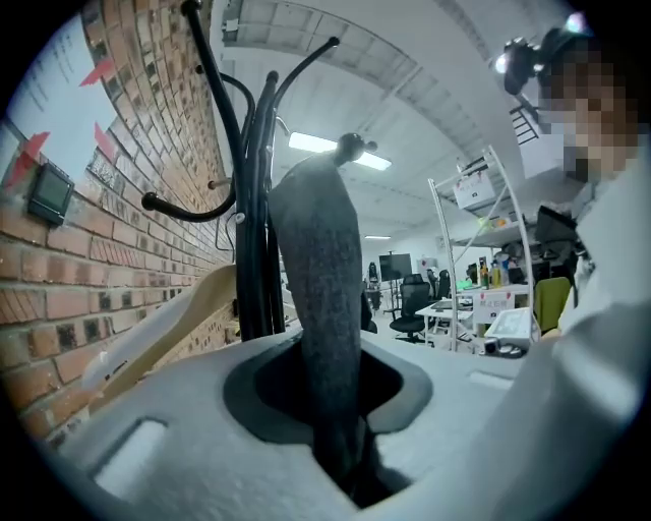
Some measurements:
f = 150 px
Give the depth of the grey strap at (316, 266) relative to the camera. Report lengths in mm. 78 mm
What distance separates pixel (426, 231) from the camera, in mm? 4361 mm
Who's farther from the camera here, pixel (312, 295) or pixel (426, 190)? pixel (426, 190)
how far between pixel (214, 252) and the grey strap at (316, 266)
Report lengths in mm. 1472 mm
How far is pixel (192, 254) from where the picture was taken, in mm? 756 mm
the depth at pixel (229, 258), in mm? 1747 mm
